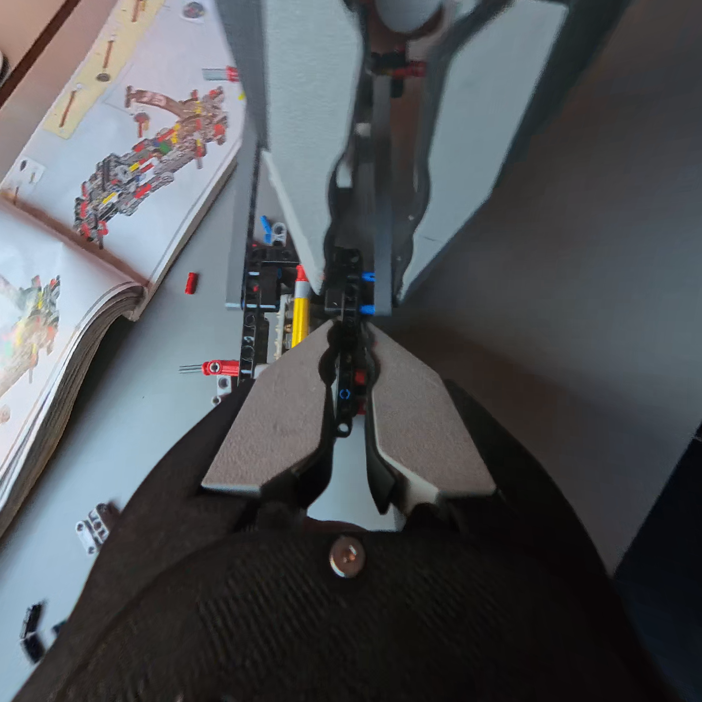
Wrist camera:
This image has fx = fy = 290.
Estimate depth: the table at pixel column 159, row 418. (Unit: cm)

19.5cm

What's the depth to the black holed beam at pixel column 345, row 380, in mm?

136mm

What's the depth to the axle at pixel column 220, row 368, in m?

0.146m

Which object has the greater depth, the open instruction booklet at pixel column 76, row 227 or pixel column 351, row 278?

the open instruction booklet at pixel column 76, row 227

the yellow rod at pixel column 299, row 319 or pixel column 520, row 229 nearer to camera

the yellow rod at pixel column 299, row 319

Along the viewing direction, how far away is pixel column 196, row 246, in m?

0.214m

